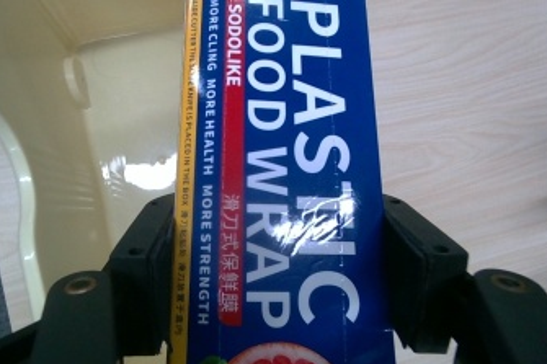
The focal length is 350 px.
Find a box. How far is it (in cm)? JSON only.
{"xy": [280, 327], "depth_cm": 8.1}
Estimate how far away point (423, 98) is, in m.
0.417
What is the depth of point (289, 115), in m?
0.095
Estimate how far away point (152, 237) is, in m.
0.076
